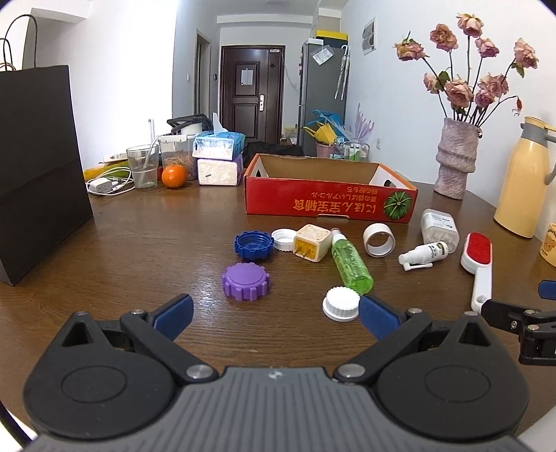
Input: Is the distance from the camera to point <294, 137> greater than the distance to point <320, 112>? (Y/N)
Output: Y
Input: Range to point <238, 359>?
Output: around 20 cm
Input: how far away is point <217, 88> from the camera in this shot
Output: around 411 cm
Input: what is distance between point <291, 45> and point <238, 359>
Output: around 495 cm
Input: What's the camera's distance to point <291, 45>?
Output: around 377 cm
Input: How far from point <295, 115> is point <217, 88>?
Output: around 152 cm
